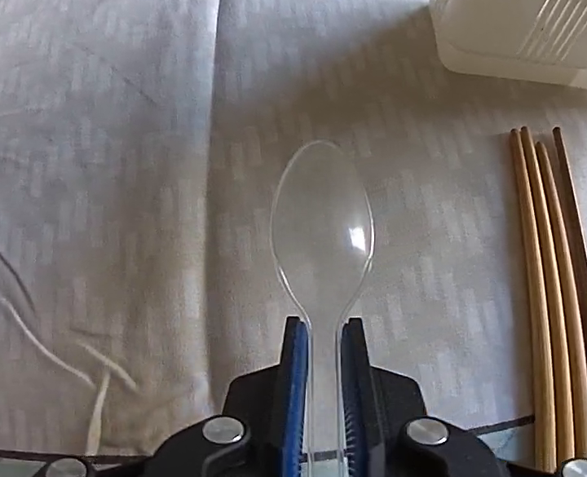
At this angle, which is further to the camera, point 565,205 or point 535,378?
point 565,205

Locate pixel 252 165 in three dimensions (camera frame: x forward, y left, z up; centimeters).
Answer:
(18.7, 1.6, 2.7)

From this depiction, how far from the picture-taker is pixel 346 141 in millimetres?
192

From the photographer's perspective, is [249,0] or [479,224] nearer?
[479,224]

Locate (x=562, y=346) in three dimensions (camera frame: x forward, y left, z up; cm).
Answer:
(16.1, -9.7, -4.1)

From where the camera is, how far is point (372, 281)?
173 mm

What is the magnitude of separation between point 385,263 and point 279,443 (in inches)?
4.14

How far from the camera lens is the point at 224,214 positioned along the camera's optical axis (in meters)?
0.180

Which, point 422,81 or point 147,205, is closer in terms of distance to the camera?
point 147,205

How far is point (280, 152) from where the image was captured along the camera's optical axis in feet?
0.620

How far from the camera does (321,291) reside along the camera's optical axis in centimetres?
13.9

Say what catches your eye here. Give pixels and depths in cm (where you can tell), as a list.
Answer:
- clear plastic spoon (325, 219)
- pale patterned cloth (130, 69): 20.2 cm

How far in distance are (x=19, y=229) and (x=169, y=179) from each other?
0.210ft

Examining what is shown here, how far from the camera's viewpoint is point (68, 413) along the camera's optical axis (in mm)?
154

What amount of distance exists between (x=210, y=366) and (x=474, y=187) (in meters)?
0.118

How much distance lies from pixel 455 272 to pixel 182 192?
0.104 m

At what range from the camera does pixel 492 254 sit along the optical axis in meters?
0.177

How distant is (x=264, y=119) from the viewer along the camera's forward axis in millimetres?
194
